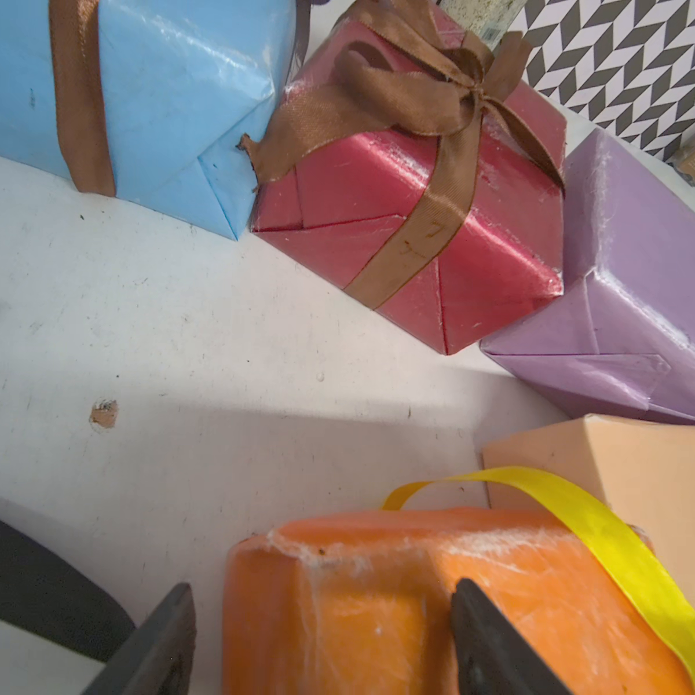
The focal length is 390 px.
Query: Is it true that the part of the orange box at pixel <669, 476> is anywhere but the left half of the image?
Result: yes
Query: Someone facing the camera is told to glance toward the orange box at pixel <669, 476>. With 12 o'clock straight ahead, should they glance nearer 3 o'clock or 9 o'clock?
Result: 9 o'clock
